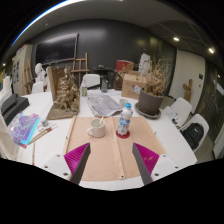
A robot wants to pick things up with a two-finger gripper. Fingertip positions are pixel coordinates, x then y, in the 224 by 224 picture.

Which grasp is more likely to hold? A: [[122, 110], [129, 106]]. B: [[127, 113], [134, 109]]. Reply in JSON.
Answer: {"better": "A", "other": "slips"}

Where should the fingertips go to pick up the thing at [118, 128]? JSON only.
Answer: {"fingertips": [[120, 107], [135, 109]]}

